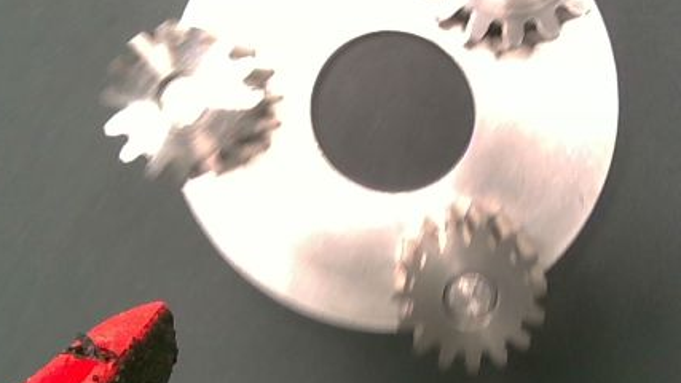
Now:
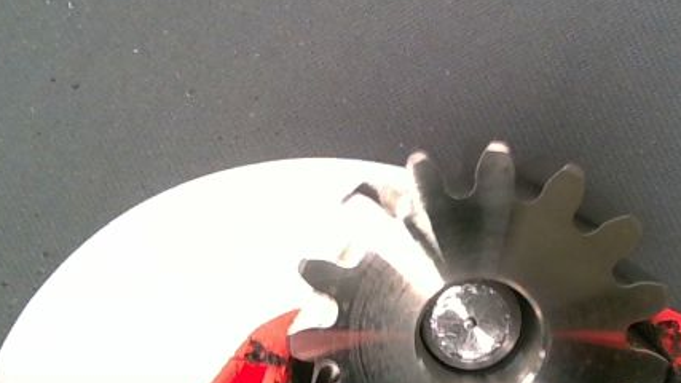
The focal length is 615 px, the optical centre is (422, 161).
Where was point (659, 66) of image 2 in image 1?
out of view
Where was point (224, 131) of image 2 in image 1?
out of view
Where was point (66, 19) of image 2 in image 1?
out of view
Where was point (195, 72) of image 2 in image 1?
out of view
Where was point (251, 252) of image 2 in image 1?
out of view
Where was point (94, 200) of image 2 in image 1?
out of view
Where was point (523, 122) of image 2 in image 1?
out of view
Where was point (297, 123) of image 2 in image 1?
out of view
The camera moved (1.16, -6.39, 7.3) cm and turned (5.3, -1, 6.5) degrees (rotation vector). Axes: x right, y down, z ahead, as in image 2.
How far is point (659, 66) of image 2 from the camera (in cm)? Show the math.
Same point in image 1: out of view, so can't triangulate
Estimated depth ≈ 11.3 cm
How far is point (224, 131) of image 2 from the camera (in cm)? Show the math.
Same point in image 1: out of view, so can't triangulate
Estimated depth ≈ 11.6 cm
